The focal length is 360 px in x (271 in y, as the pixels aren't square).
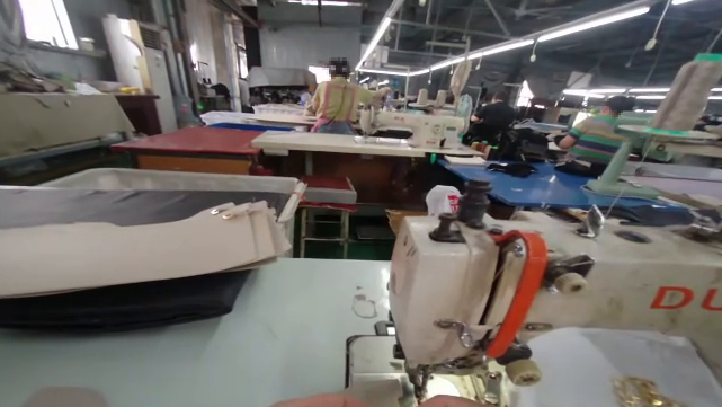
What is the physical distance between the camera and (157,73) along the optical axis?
19.616 feet

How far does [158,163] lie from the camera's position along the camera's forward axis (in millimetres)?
1817

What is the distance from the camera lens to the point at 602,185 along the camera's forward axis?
1371 millimetres

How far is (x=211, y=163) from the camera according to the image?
1.837 meters

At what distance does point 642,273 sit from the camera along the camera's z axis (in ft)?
0.626

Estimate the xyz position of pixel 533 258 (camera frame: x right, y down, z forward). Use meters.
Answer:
(0.078, 0.033, 0.154)

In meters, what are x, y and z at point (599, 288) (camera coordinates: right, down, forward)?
(0.141, 0.066, 0.194)

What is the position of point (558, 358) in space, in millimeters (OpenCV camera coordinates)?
(211, 219, 341)

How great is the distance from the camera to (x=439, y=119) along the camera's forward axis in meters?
2.089

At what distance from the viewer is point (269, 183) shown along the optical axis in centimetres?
167.3

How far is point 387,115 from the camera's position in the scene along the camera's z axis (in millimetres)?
2118

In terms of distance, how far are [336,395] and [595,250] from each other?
0.207 metres

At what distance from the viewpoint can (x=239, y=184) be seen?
1.687m
